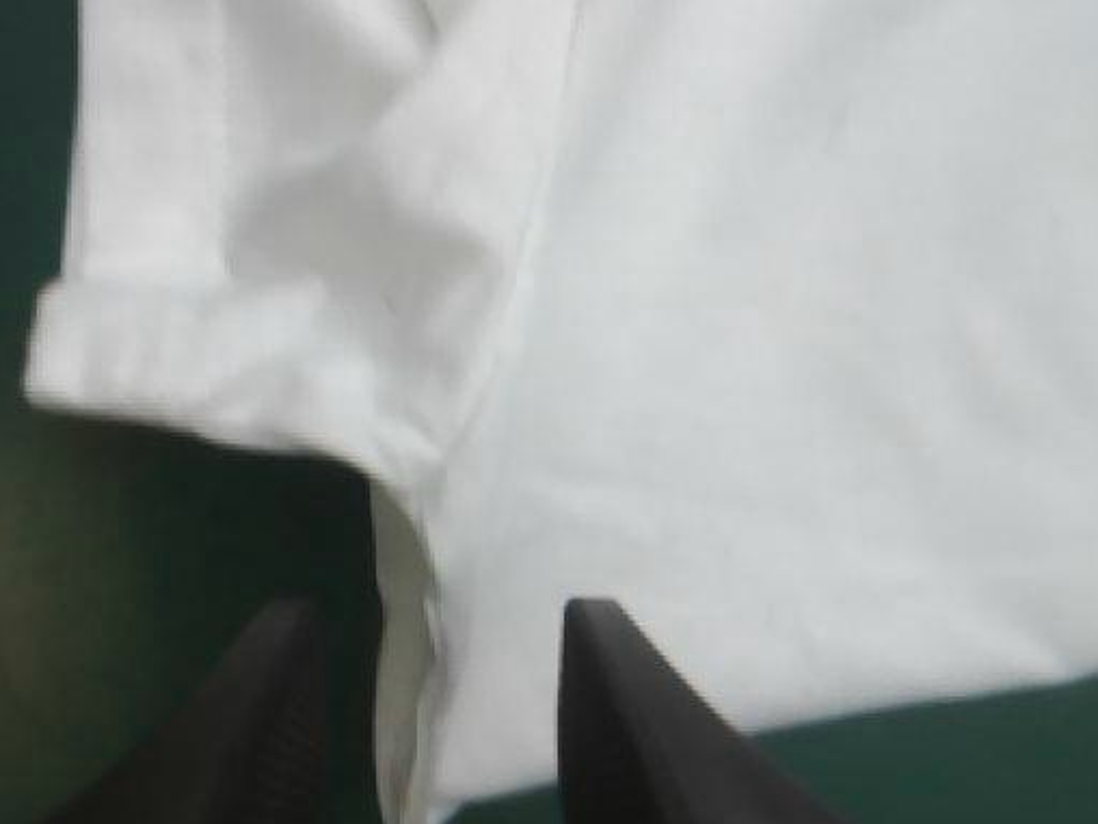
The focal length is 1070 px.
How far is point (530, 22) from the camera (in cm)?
17.4
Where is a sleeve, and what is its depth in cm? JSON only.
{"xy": [314, 133], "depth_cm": 17.5}
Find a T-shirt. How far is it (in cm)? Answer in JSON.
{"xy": [690, 262], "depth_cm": 17.9}
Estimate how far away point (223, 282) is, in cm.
17.8
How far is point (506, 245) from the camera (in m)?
0.17
